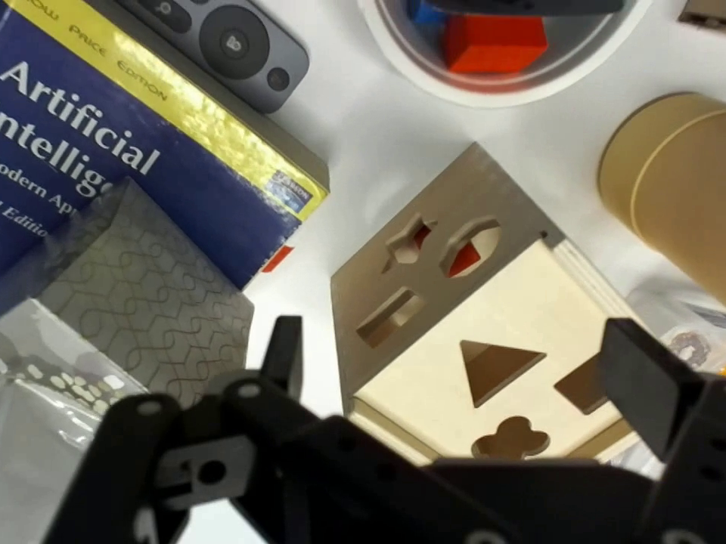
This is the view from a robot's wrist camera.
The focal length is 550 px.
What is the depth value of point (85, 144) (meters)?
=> 0.293m
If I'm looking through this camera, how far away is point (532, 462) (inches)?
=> 3.9in
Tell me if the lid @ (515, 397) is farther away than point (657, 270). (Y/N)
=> N
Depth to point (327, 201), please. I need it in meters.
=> 0.370m
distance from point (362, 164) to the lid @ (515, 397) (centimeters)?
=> 17.0cm
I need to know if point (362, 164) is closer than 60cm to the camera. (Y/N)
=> Y
